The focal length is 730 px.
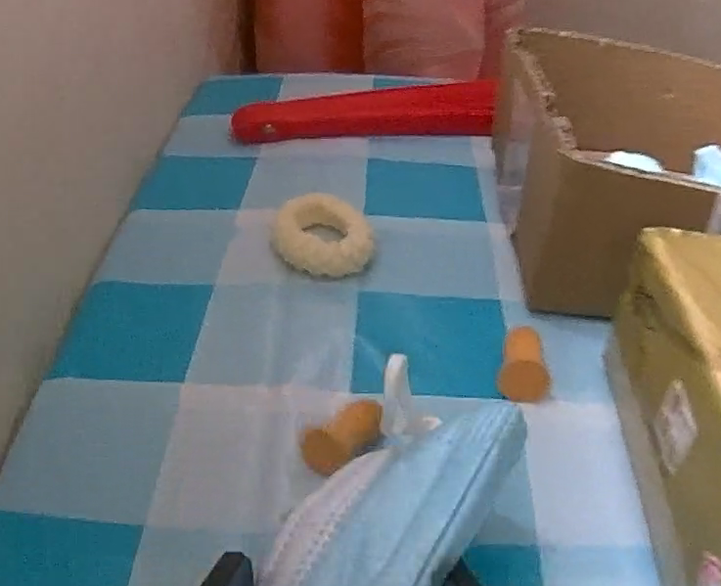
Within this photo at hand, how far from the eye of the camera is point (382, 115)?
39.3 centimetres

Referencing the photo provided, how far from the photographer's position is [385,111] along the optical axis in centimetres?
39.5

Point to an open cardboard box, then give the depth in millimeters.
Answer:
(694, 200), 231 millimeters

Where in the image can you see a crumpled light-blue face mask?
[381,573]

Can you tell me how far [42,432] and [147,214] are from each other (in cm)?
13.5

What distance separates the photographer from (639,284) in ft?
0.707

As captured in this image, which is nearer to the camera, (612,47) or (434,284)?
(434,284)

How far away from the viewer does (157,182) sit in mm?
353

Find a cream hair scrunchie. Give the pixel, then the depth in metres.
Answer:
(323, 235), 0.306 metres

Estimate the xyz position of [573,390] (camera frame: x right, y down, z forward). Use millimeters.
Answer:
(73, 32, 241)

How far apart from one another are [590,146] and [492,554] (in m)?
0.245

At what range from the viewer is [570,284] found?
262 millimetres

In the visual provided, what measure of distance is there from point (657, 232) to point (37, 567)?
8.21 inches

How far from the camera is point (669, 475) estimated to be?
0.594 feet

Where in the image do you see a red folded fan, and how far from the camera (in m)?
(362, 115), 0.392 m

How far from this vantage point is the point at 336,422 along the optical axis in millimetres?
214

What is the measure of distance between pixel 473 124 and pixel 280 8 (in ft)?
0.852

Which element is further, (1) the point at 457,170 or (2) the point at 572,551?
(1) the point at 457,170

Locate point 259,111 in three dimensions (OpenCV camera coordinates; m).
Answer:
(-0.055, -0.101, 0.392)

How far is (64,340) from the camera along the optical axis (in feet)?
0.841

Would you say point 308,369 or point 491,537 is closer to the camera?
point 491,537
